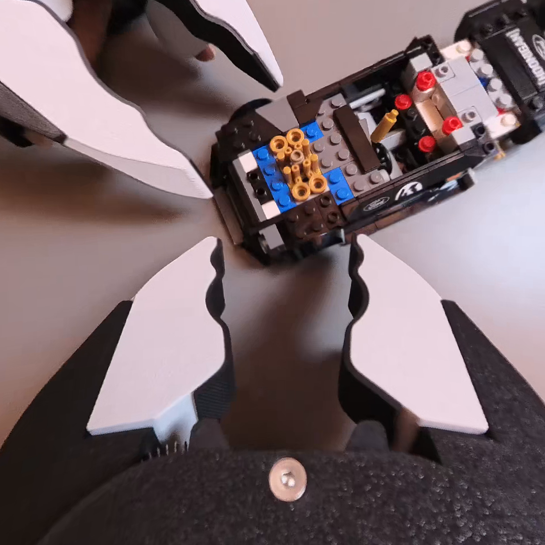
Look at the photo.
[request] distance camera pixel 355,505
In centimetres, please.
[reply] ~5 centimetres
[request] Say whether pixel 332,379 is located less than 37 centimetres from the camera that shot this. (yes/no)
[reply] yes
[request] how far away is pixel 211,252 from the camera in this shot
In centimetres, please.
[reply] ~11 centimetres
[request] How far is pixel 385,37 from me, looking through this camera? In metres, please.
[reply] ~0.16 metres
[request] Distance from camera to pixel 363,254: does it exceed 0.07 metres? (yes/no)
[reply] yes
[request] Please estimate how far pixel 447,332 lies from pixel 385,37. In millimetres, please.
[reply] ~167 millimetres
